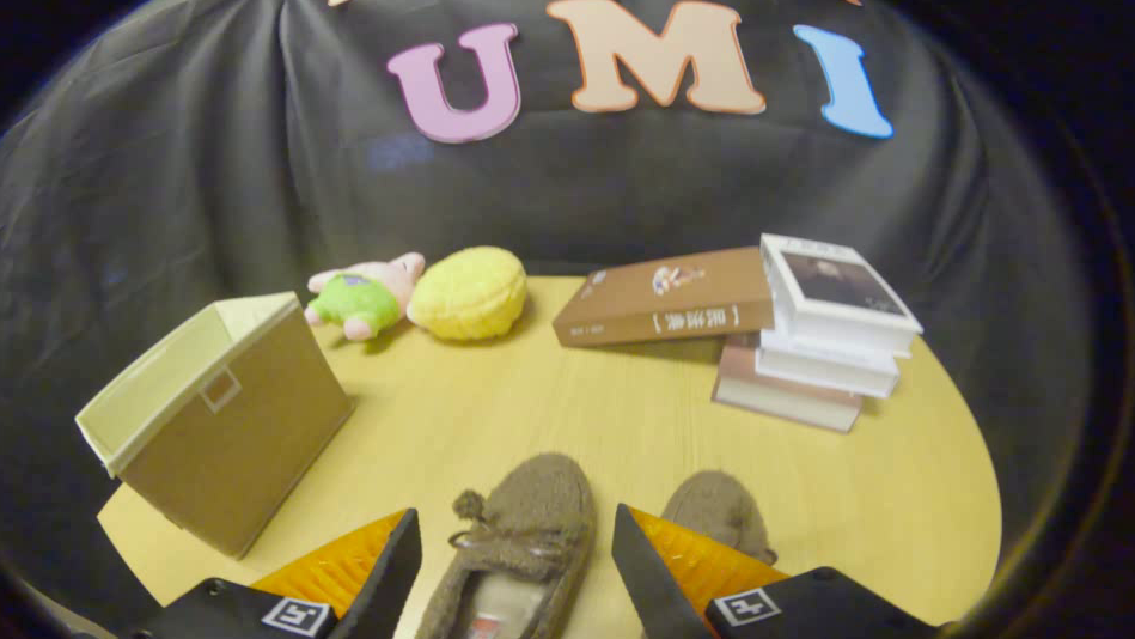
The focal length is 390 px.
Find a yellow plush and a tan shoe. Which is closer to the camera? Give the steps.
Yellow plush: pixel (470, 291), depth: about 48.5 cm
Tan shoe: pixel (492, 568), depth: about 19.8 cm
Compare the depths: 19.8 < 48.5
Answer: tan shoe
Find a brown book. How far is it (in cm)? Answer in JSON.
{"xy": [699, 293], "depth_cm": 39.4}
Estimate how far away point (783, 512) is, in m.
0.245
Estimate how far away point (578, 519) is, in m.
0.231
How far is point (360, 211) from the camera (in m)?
0.834
